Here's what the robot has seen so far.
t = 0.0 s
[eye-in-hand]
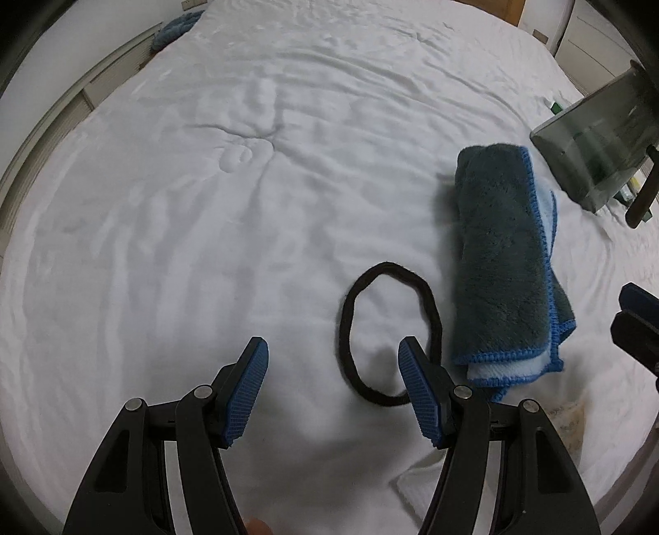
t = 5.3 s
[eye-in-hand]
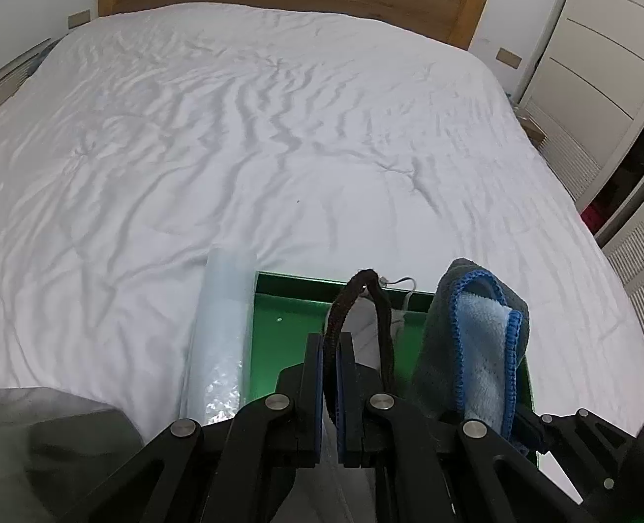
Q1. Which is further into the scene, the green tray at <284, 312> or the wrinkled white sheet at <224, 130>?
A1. the wrinkled white sheet

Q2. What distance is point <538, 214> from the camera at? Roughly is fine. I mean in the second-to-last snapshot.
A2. around 4 inches

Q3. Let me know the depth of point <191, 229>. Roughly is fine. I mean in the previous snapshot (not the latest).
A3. around 6 inches

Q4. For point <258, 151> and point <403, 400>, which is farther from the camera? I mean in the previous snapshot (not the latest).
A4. point <258, 151>

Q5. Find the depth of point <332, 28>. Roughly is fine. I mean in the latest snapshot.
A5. around 29 inches

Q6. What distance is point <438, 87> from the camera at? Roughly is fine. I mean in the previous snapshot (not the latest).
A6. around 9 inches

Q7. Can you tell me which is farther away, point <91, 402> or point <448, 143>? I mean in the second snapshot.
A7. point <448, 143>

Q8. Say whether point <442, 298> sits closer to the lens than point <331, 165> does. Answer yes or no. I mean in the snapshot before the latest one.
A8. yes

